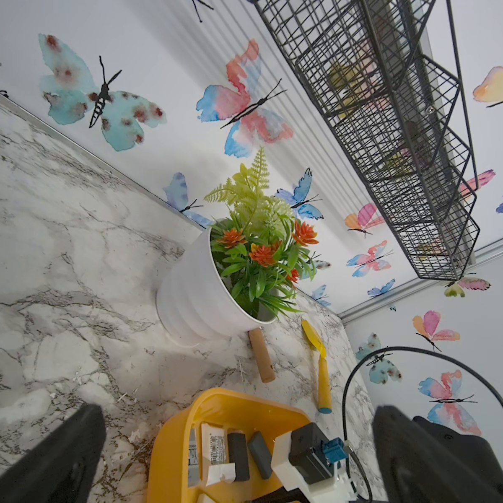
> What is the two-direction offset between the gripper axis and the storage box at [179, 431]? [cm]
4.6 centimetres left; 13.2 centimetres down
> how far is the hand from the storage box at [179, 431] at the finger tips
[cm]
16.2 centimetres
